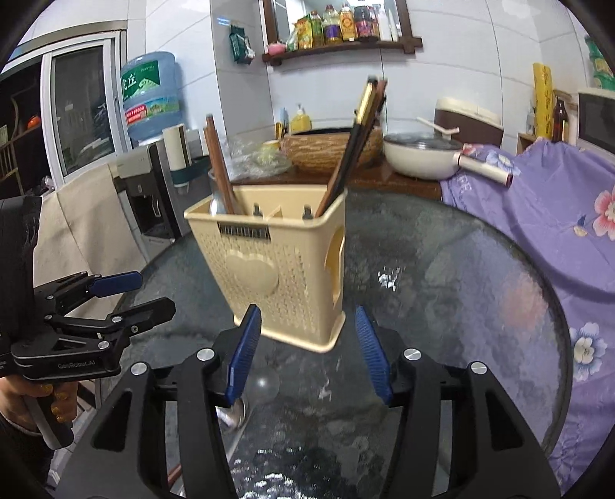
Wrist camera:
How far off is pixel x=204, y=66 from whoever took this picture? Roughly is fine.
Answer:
27 in.
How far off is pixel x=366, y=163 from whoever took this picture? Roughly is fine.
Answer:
31 in.
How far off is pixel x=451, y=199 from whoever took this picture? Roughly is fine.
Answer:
23 in.
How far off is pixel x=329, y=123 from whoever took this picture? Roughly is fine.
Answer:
42 in.
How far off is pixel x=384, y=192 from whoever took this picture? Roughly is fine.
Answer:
24 in.
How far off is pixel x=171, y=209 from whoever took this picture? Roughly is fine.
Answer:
33 in.
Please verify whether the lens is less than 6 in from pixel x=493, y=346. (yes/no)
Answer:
No.
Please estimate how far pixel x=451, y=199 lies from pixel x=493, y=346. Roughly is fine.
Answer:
21 in.
